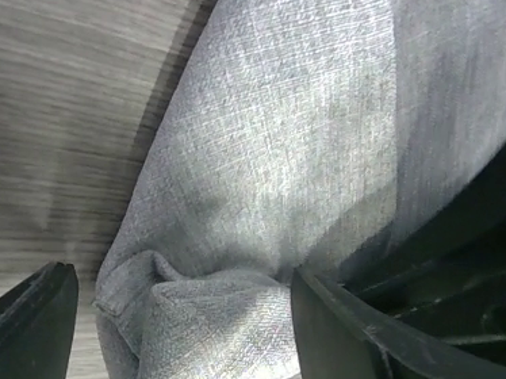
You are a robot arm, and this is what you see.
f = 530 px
forward distance from the jaw tips along the tool axis to the cloth near <387, 33> (mm)	62
TCP lateral offset to the cloth near <387, 33> (mm)	62 to the right
